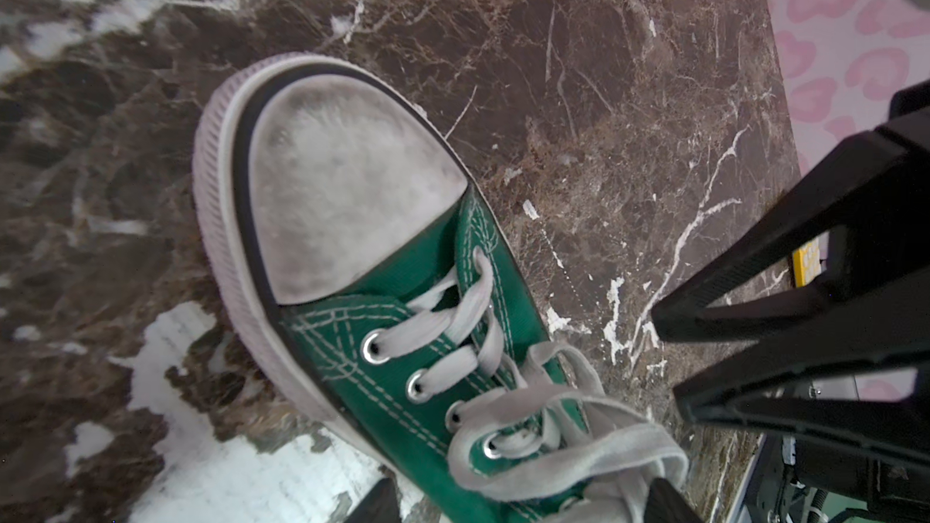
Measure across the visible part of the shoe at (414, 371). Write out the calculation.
True span ~ 8.1 cm
Endpoints: (336, 432), (526, 287)
Apparent span = sqrt((526 - 336)**2 + (432 - 287)**2) = 239 px
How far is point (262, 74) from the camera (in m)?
0.099
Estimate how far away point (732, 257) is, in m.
0.124
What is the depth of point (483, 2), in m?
0.191
